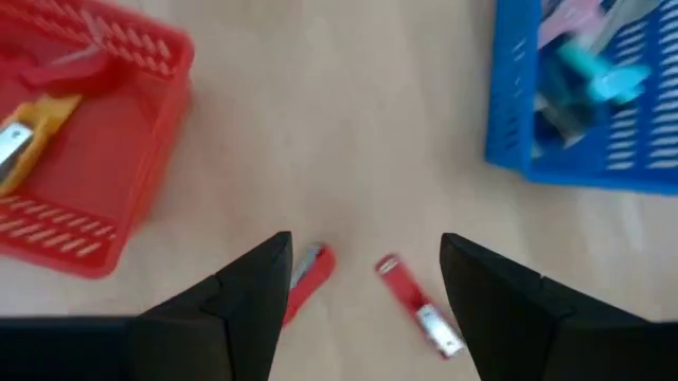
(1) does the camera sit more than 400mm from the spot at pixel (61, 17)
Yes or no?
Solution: No.
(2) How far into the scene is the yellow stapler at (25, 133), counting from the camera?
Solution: The camera is 174mm from the yellow stapler at (25, 133).
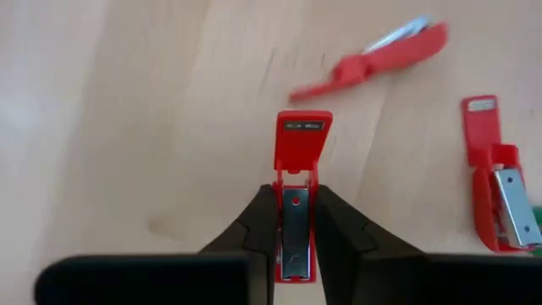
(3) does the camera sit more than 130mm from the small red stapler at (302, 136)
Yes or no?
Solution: No.
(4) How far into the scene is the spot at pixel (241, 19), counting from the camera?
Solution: The camera is 126mm from the spot at pixel (241, 19).
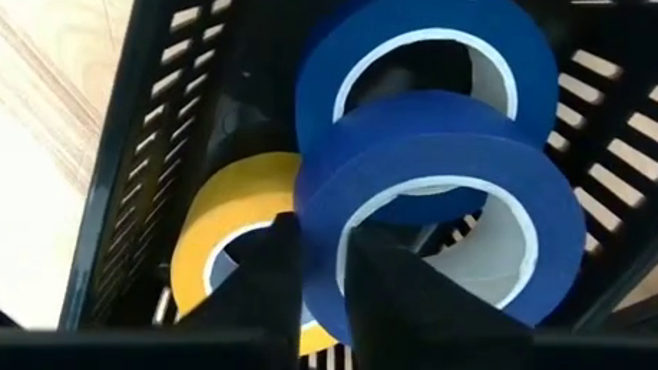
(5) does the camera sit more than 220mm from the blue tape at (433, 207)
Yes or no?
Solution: No.
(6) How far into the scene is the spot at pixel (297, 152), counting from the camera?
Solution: The camera is 138mm from the spot at pixel (297, 152).
